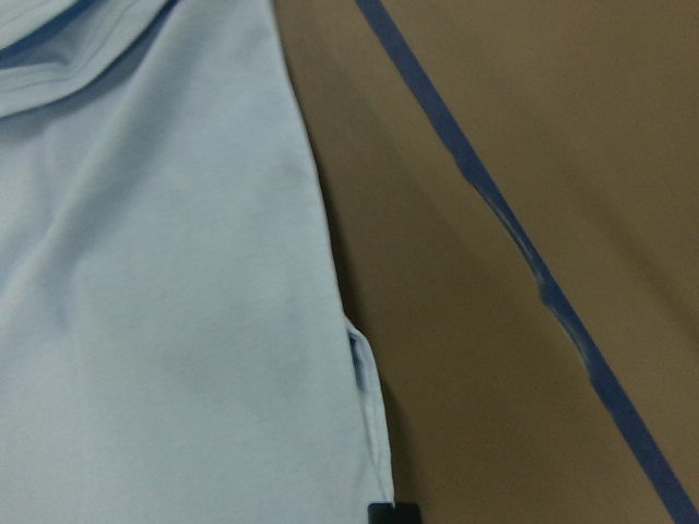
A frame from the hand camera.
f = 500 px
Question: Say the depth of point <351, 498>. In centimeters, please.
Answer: 20.5 centimeters or so.

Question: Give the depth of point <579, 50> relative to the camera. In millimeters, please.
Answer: That's 220 millimeters.

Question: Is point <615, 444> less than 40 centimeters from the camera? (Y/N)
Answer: Y.

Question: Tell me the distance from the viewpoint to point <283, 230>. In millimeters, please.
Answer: Maybe 237 millimeters.

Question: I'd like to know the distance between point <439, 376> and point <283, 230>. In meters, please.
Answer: The distance is about 0.097 meters.

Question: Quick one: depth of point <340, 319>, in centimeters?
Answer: It's 22.4 centimeters away.

